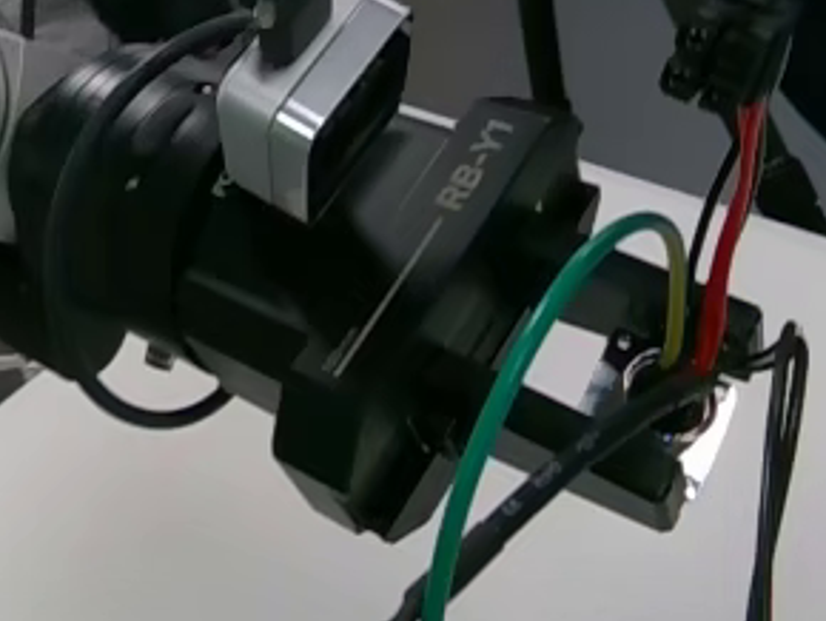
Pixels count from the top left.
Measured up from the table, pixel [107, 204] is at 35 centimetres.
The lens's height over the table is 44 centimetres.
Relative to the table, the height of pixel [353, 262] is 32 centimetres.
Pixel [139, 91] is 37 centimetres above the table.
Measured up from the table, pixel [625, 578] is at 0 centimetres.
